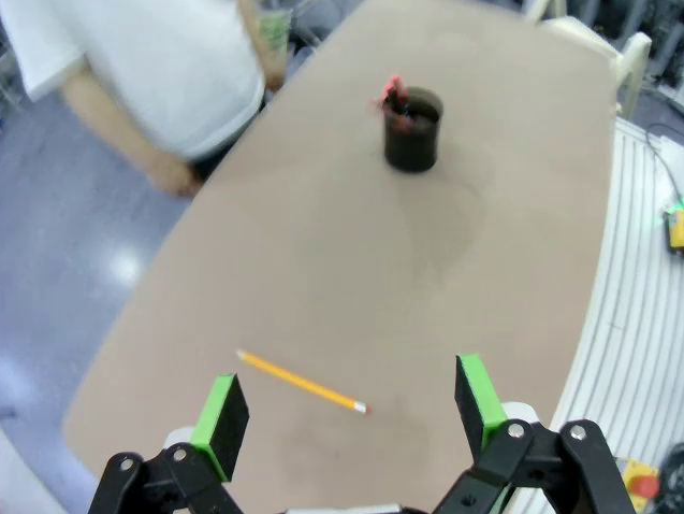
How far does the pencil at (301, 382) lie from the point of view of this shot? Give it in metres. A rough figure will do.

around 0.45 metres

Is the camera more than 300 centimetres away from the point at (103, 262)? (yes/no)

no

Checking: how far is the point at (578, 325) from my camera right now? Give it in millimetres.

around 446 millimetres

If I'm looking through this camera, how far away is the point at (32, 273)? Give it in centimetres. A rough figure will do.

around 175 centimetres

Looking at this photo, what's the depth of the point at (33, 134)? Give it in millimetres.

around 2292 millimetres

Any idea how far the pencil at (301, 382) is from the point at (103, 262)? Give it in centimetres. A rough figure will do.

around 170 centimetres

